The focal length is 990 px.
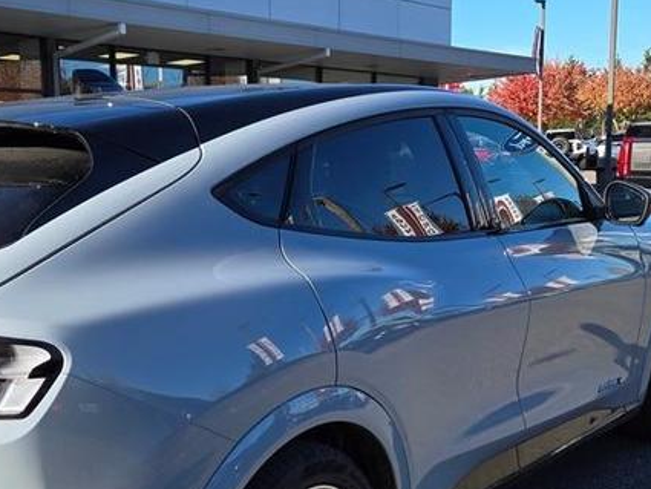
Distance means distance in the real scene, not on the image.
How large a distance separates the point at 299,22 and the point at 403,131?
62.7 ft

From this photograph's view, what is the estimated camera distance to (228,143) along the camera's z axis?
2.66 metres

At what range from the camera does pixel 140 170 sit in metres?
2.43

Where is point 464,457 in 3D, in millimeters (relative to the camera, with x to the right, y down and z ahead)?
(444, 687, 3223)

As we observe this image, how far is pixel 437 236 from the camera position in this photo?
3287mm

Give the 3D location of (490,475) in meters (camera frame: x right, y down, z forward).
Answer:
(0.56, 0.79, 3.40)

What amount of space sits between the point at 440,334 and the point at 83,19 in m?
13.6

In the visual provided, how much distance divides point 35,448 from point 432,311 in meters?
1.48

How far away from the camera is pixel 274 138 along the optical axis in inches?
109

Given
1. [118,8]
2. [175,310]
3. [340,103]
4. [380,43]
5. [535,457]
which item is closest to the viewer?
[175,310]

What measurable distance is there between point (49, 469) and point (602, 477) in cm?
343

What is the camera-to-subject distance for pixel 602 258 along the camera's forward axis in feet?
14.1

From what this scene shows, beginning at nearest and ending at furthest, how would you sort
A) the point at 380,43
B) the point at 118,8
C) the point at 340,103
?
the point at 340,103 → the point at 118,8 → the point at 380,43

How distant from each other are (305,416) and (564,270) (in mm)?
1780

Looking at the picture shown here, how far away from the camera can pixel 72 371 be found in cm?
194

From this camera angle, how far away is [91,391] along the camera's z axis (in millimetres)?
1954

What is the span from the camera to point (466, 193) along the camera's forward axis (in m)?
3.57

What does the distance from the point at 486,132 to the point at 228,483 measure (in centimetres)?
211

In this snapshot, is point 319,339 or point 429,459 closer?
point 319,339

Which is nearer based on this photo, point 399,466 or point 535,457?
point 399,466

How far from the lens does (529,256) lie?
12.2 ft

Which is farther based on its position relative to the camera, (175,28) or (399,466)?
(175,28)

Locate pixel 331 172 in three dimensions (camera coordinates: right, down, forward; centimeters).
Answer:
(1, -21, 297)
